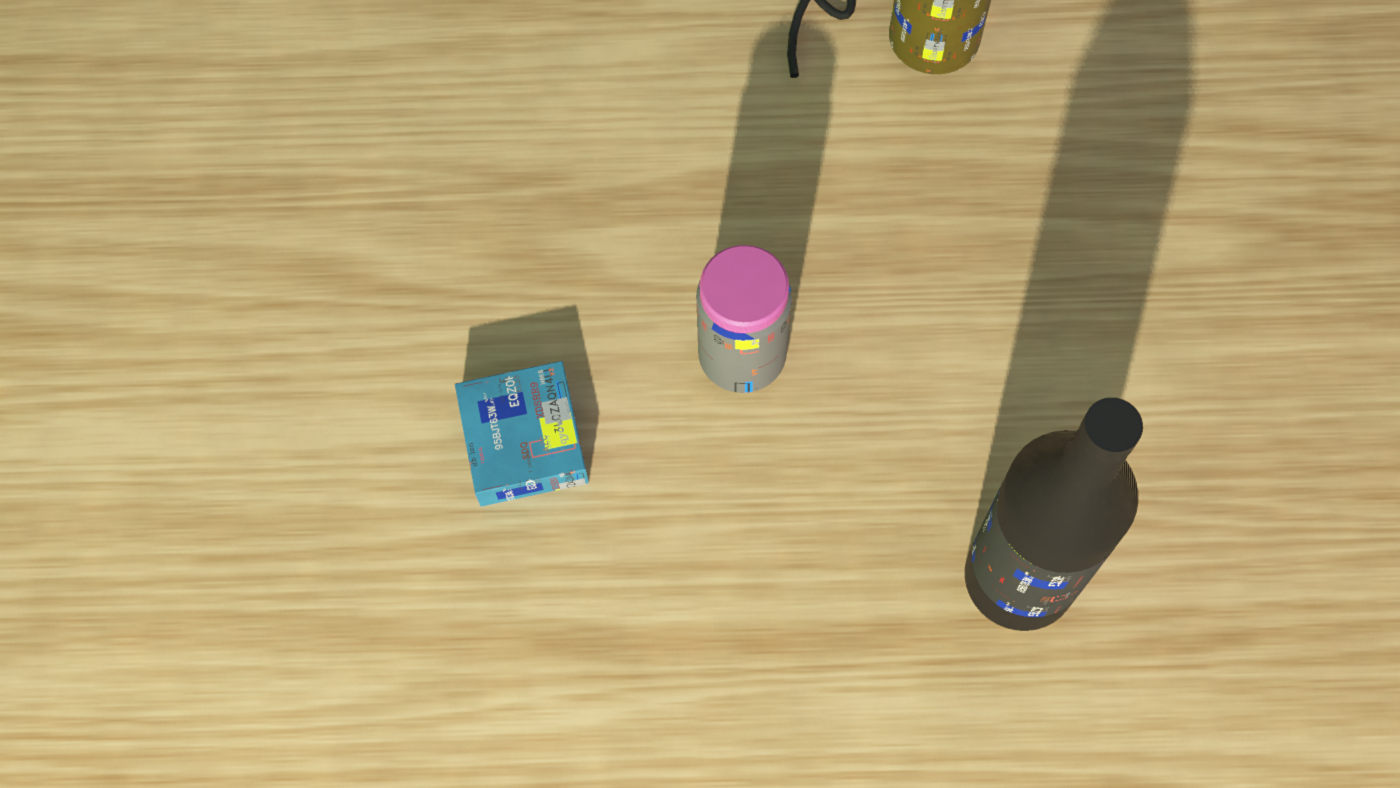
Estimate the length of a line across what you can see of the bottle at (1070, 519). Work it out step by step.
Actual span ≈ 7.3 cm
Edges: (1007, 472), (1112, 550)
Span in the image = √((1112 - 1007)² + (550 - 472)²) = 131 px
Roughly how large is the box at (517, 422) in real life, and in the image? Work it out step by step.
Actual span ≈ 8.7 cm
Edges: (507, 372), (533, 494)
Span in the image = √((533 - 507)² + (494 - 372)²) = 125 px
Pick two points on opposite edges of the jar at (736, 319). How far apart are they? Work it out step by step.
Actual span ≈ 6.0 cm
Edges: (697, 319), (789, 319)
Span in the image = 789 - 697 = 92 px
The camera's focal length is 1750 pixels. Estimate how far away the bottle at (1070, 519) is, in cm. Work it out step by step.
Depth = focal length · actual span / span in the image = 1750 · 7.3 / 131 = 97.5 cm
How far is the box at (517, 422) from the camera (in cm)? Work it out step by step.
Depth = focal length · actual span / span in the image = 1750 · 8.7 / 125 = 121.8 cm
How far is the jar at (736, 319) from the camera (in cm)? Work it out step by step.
Depth = focal length · actual span / span in the image = 1750 · 6.0 / 92 = 114.1 cm
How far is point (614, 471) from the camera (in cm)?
121.1
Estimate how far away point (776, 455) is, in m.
1.214
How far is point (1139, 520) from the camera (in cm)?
119.4
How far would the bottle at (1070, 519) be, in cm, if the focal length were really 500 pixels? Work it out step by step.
Depth = focal length · actual span / span in the image = 500 · 7.3 / 131 = 27.9 cm
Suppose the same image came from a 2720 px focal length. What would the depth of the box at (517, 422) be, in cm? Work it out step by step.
Depth = focal length · actual span / span in the image = 2720 · 8.7 / 125 = 189.3 cm
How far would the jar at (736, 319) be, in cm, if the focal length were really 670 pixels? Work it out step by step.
Depth = focal length · actual span / span in the image = 670 · 6.0 / 92 = 43.7 cm
